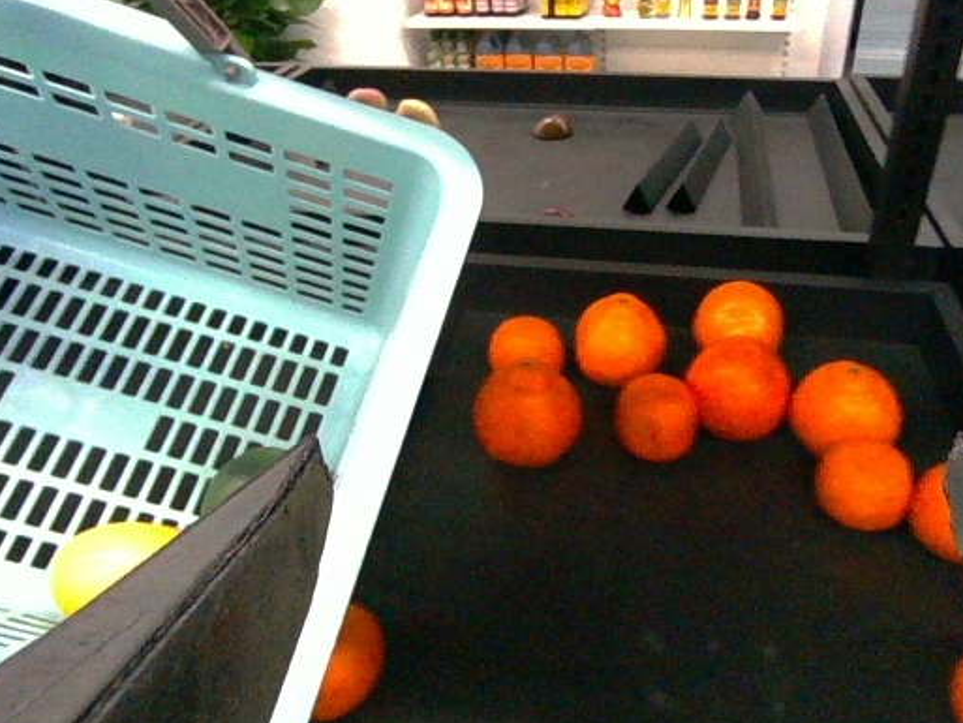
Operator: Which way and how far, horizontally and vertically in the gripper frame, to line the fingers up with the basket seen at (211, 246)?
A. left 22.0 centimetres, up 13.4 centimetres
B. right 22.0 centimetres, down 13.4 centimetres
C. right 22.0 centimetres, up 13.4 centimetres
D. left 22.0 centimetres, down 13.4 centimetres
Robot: D
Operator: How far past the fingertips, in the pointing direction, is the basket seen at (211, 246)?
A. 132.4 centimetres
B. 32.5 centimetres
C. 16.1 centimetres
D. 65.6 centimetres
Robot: B
